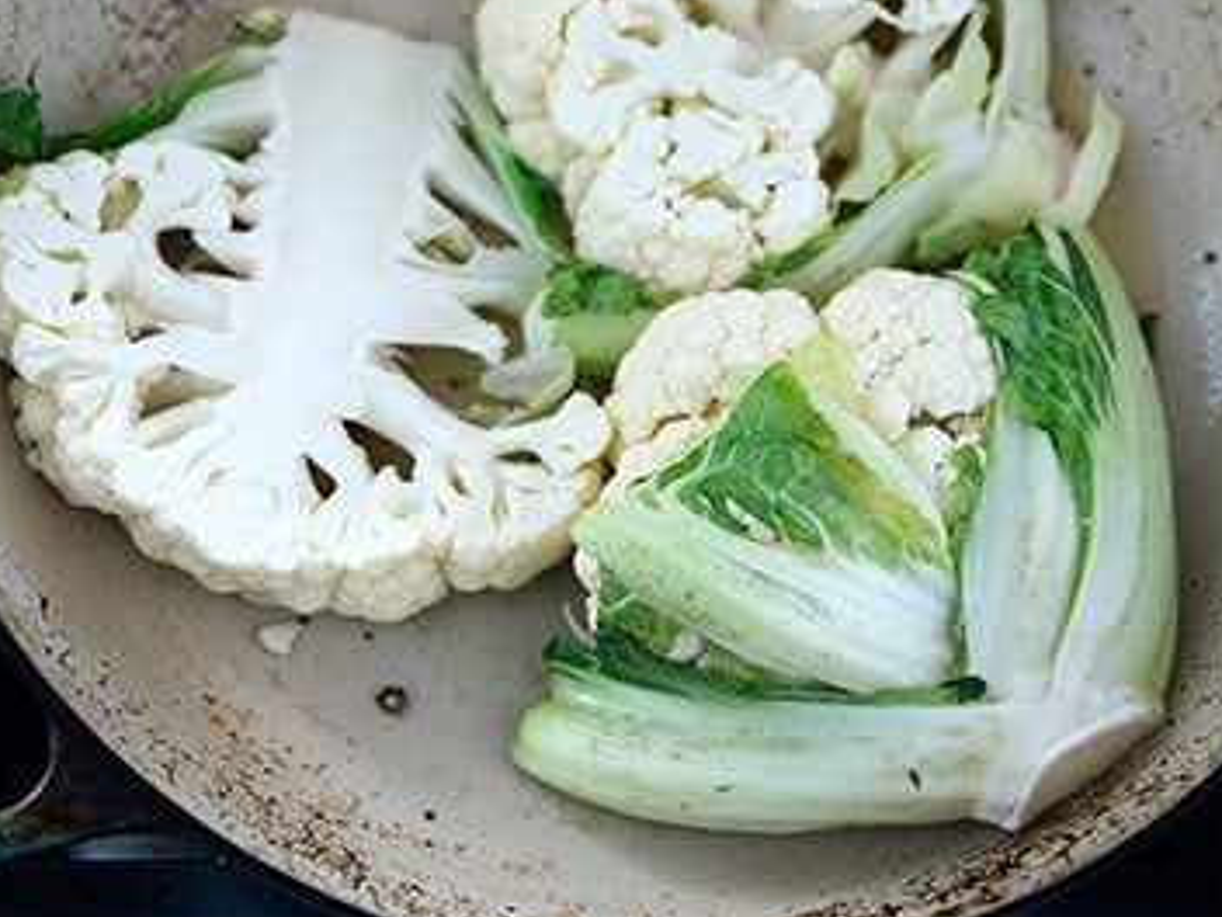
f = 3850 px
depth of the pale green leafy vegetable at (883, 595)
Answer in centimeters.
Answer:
73.7 centimeters.
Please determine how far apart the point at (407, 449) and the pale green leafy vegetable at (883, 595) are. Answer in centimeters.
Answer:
10.3 centimeters.
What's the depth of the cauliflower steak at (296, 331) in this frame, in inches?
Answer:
30.4 inches.
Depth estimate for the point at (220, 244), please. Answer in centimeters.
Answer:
77.3 centimeters.
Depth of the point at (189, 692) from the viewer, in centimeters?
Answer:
76.8 centimeters.
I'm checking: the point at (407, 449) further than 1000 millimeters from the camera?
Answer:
No.
